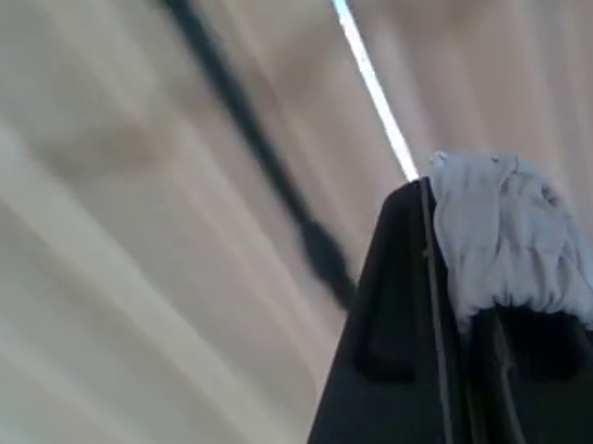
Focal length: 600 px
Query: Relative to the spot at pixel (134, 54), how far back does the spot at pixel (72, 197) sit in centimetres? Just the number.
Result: 10
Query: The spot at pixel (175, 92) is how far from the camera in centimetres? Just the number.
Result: 64
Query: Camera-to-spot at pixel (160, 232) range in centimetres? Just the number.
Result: 75
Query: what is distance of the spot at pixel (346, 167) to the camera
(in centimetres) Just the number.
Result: 71
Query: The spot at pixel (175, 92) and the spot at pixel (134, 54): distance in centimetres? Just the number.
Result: 5
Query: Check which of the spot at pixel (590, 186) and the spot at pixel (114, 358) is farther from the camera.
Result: spot at pixel (114, 358)
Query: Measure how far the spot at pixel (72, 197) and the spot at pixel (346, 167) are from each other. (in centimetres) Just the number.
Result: 31
